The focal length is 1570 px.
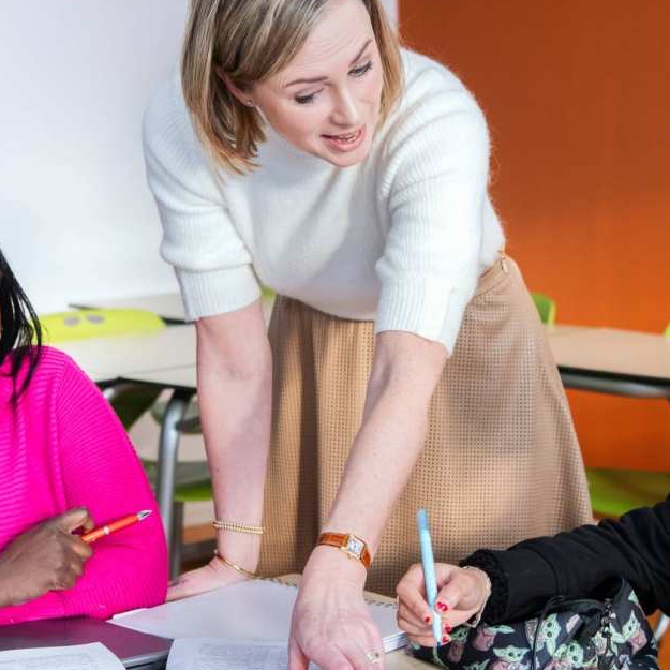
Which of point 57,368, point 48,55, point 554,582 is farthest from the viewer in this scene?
point 48,55

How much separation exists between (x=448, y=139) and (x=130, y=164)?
3.30 meters

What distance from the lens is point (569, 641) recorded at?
5.10 feet

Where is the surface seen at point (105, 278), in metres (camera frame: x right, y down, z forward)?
(-0.71, -0.18, 4.87)

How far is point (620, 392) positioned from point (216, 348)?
1.73 m

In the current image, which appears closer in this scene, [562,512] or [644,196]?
[562,512]

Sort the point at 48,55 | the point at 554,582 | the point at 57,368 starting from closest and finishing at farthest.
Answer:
1. the point at 554,582
2. the point at 57,368
3. the point at 48,55

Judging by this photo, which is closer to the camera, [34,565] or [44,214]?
[34,565]

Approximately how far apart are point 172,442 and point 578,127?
2.06 m

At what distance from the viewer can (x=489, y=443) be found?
196cm

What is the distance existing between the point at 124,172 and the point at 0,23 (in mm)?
602

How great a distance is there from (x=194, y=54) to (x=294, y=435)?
0.60 metres

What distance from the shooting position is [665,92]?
4.83m

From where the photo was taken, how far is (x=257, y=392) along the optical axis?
1.99 m

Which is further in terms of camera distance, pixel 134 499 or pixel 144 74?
pixel 144 74

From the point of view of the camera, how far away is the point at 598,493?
11.8 feet

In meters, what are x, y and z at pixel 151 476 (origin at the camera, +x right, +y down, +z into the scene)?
(-0.51, 0.39, 4.33)

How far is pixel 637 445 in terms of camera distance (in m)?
5.08

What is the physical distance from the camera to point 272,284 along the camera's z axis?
1.97 meters

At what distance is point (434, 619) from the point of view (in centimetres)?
153

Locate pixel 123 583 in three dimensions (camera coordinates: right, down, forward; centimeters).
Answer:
(-25, 30, 189)

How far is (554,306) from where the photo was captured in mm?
5141

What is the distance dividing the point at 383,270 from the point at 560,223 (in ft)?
11.7
